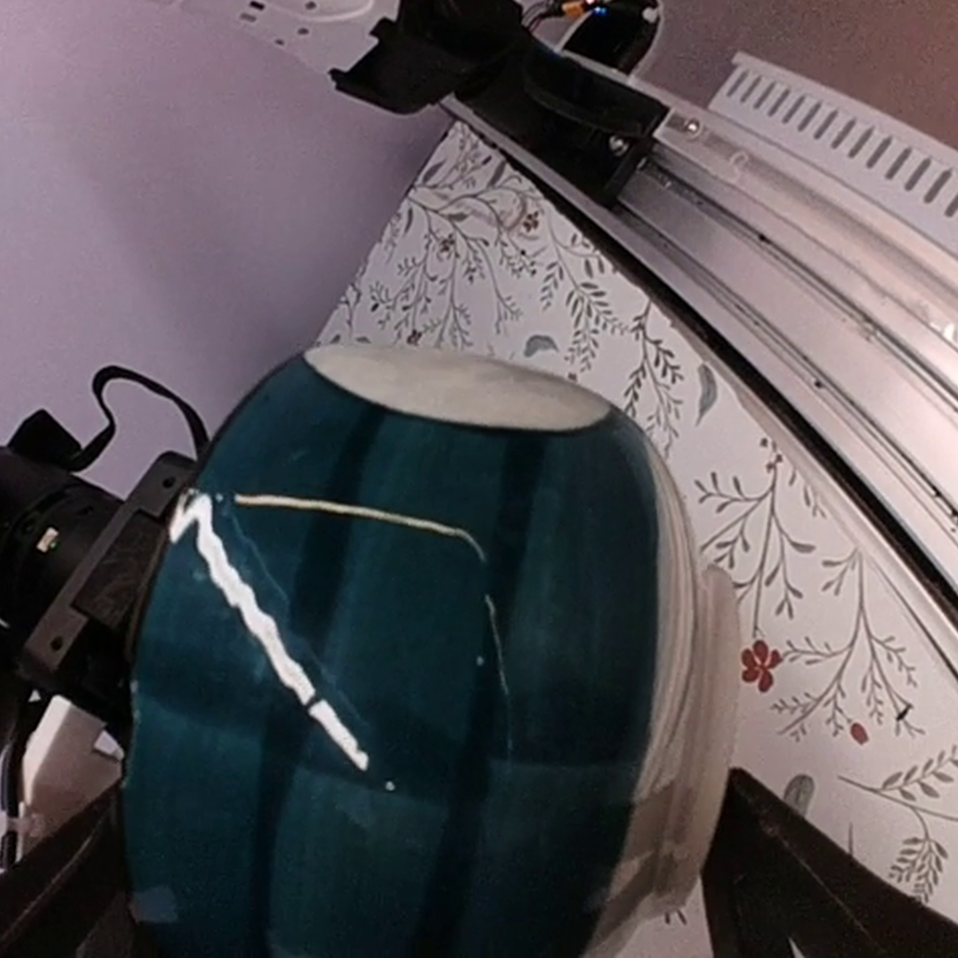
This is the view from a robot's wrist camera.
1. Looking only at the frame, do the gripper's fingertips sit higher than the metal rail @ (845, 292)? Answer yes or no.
No.
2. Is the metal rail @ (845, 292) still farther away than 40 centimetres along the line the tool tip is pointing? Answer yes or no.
No.
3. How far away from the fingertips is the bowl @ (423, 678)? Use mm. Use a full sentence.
The Euclidean distance from the gripper fingertips to the bowl @ (423, 678) is 50 millimetres.
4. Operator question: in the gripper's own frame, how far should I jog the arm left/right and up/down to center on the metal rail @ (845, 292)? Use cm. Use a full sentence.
The in-plane displacement from the gripper axis to the metal rail @ (845, 292) amounts to 16.3 centimetres right and 4.7 centimetres up.
